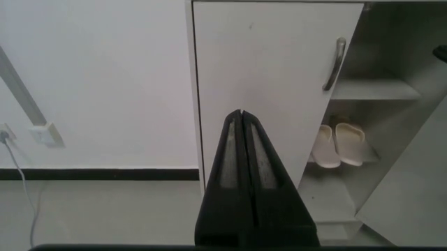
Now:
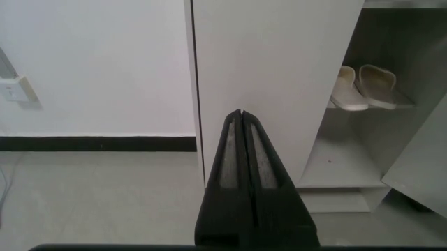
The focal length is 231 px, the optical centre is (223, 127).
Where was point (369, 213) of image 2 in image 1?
[347, 238]
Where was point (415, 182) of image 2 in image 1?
[380, 220]
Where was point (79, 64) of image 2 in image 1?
[99, 114]
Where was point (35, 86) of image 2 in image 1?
[61, 130]
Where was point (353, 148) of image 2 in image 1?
[334, 183]
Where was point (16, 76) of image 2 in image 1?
[45, 123]
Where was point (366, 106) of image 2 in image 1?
[338, 163]
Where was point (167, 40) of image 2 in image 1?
[176, 97]
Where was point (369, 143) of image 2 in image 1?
[347, 181]
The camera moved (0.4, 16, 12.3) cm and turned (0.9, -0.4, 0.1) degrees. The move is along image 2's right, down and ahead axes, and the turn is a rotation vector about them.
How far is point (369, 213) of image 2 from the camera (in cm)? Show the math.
Match in image 1: (347, 238)
Lens distortion: small
Corrected for the turn = (347, 238) rotated by (-0.9, 0.4, -0.1) degrees = (350, 243)
Parallax in y = 243 - 213 = 30 px
Pixels from centre = 243 - 127 = 116 px
Depth = (focal length × move down - pixels from centre × move ahead) / parallax = (231 × 16 - 116 × 12.3) / 30 = (3696 - 1426.8) / 30 = 2269.2 / 30 = 75.6 cm
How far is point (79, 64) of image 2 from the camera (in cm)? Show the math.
Match in image 1: (99, 114)
Lens distortion: small
Corrected for the turn = (99, 114) rotated by (-0.9, 0.4, -0.1) degrees = (101, 118)
Parallax in y = 118 - 64 = 54 px
Pixels from centre = 118 - 127 = -9 px
Depth = (focal length × move down - pixels from centre × move ahead) / parallax = (231 × 16 - (-9) × 12.3) / 54 = (3696 - (-110.7)) / 54 = 3806.7 / 54 = 70.5 cm
